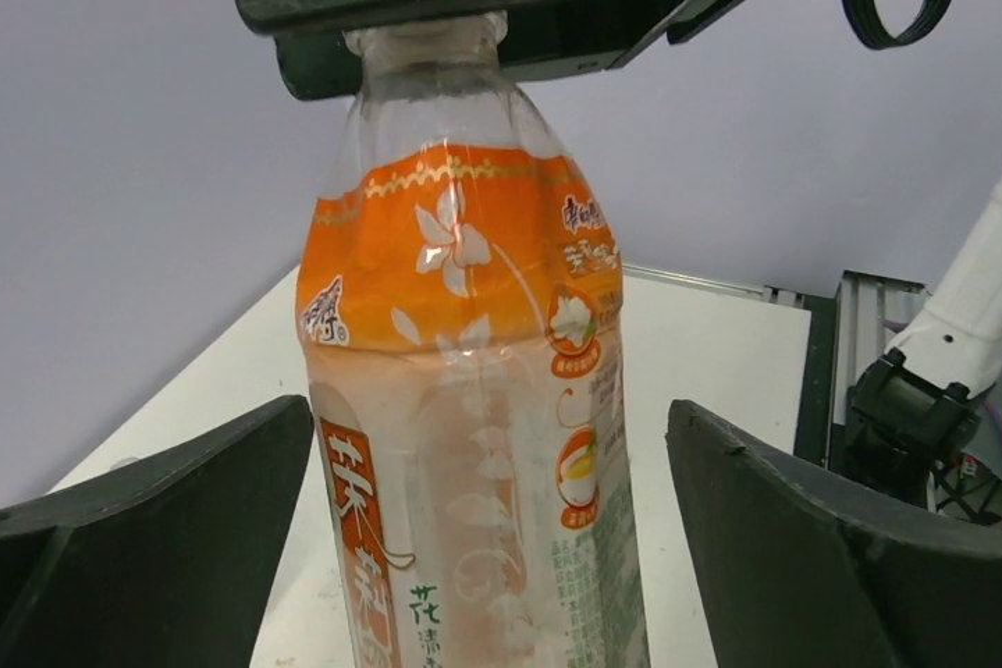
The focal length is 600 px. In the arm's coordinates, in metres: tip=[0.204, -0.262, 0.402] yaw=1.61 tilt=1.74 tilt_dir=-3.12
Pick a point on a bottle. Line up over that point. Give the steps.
Bottle: at (459, 277)
Spot straight below the gripper: (486, 409)
Error right in the image ≈ 0.003 m
Error up in the image ≈ -0.032 m (measured parallel to the ground, though from here the point appears above the landing spot)
Image right, in the arm's axes = (cos(yaw), sin(yaw)) = (cos(1.61), sin(1.61)) = (-0.039, 0.999)
Image up, in the arm's axes = (-sin(yaw), cos(yaw)) = (-0.999, -0.039)
Move = error right × image right + error up × image up = 0.003 × (-0.039, 0.999) + (-0.032) × (-0.999, -0.039) = (0.032, 0.004) m
Goal = tip + move = (0.204, -0.262) + (0.032, 0.004) = (0.236, -0.258) m
Distance to move = √(0.032² + 0.004²) = 0.032 m
Lined up before moving (within 0.02 m)? 0.032 ≥ 0.02, so no
